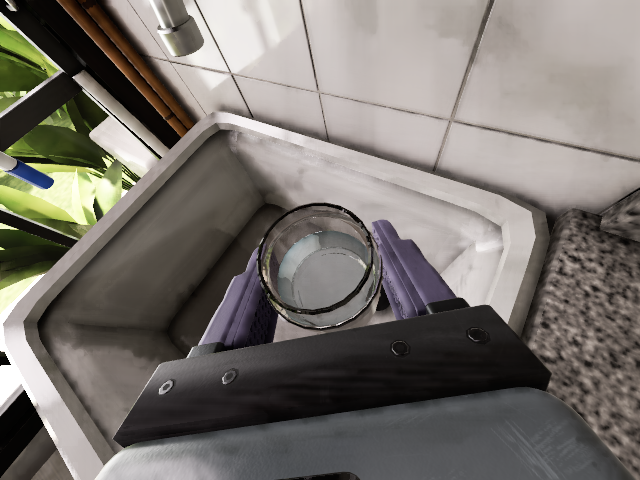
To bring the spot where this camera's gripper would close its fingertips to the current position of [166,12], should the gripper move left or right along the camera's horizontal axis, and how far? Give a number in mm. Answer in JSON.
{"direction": "left", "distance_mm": 94}

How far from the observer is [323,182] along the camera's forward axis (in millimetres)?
376

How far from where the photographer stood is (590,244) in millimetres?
209

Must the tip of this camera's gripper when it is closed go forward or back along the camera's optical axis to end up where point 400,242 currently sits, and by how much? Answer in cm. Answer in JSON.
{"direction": "back", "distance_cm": 3.9}

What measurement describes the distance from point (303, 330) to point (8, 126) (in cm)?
59.0

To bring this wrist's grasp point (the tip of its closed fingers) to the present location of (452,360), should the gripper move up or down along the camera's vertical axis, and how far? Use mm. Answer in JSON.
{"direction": "down", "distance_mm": 18}

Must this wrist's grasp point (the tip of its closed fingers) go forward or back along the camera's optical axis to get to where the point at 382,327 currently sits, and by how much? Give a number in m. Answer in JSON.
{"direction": "back", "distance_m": 0.091}

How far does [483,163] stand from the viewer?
0.241 metres

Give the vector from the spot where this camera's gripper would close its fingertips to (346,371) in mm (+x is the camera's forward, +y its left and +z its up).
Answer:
(-99, -3, -22)

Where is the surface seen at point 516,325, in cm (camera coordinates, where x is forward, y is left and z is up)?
(19.9, -16.5, -7.2)

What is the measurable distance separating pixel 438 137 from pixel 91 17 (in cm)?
54.5

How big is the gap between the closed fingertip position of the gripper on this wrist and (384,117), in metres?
0.190

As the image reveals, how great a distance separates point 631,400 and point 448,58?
0.907ft

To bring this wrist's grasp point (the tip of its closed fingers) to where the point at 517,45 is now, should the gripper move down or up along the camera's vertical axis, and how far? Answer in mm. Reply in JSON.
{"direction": "up", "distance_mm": 137}

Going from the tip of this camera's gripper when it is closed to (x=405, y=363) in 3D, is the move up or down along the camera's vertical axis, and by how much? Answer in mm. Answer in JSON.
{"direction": "down", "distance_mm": 20}

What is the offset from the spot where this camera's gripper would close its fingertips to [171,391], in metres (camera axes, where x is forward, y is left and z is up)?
(-0.092, 0.041, -0.031)

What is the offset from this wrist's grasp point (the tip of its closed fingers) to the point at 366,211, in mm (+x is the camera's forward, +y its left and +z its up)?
(222, -71, 53)

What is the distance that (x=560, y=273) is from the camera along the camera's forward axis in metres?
0.204

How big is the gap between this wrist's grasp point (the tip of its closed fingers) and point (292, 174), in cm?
28.8

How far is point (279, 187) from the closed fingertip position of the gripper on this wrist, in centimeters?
36.0
